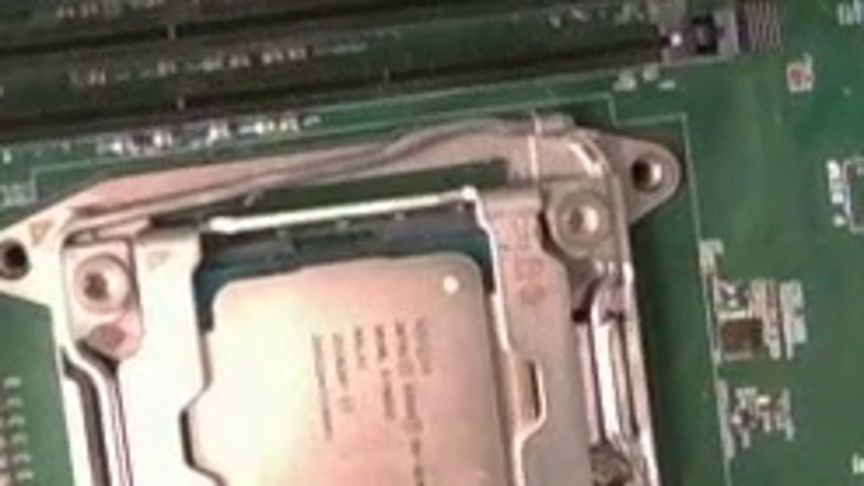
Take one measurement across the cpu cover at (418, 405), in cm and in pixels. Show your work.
Actual span ≈ 8.3 cm
Endpoints: (73, 447), (646, 378)
Span in pixels = sqrt((646 - 73)^2 + (447 - 378)^2) = 577 px
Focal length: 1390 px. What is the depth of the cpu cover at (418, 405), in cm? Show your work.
Depth = focal length * actual span / span in pixels = 1390 * 8.3 / 577 = 20.0 cm
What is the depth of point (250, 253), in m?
0.20
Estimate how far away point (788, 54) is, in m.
0.21
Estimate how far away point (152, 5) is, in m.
0.20
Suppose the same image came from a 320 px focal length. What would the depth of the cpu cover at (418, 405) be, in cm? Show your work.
Depth = focal length * actual span / span in pixels = 320 * 8.3 / 577 = 4.6 cm
